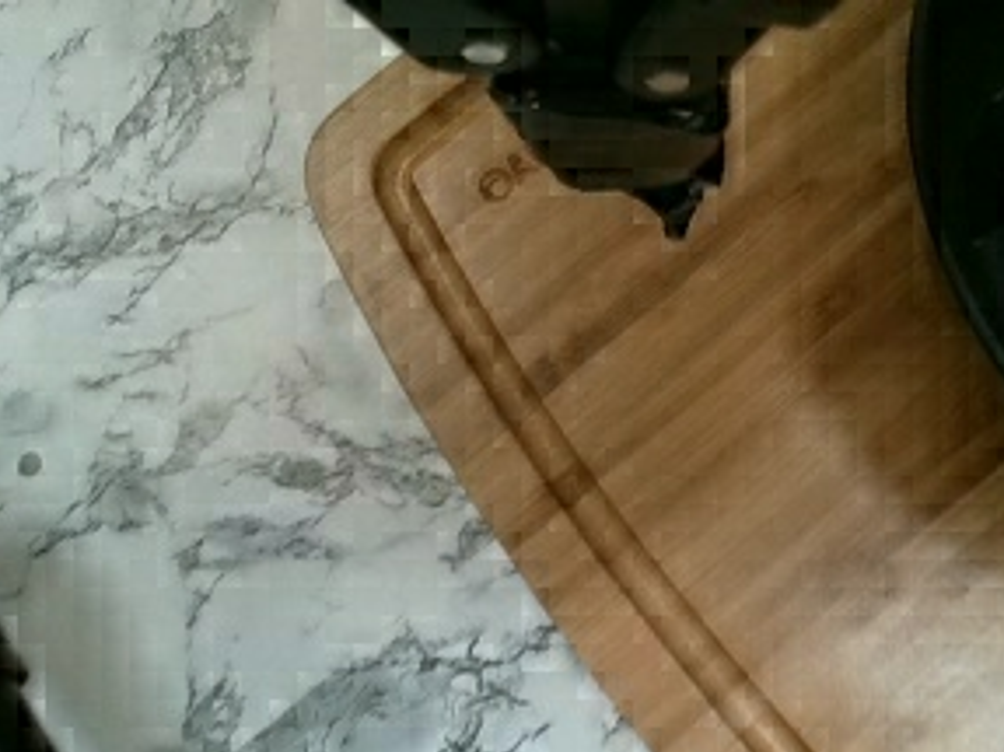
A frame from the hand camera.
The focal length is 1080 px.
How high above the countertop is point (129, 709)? about 0.0 centimetres
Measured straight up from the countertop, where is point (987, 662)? about 1.7 centimetres
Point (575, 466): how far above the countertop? about 1.8 centimetres
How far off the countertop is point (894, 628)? about 1.7 centimetres
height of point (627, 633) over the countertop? about 1.7 centimetres
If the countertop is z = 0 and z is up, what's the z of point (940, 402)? about 1.7 centimetres
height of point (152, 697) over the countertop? about 0.0 centimetres
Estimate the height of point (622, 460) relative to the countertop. about 1.7 centimetres
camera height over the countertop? about 24.5 centimetres
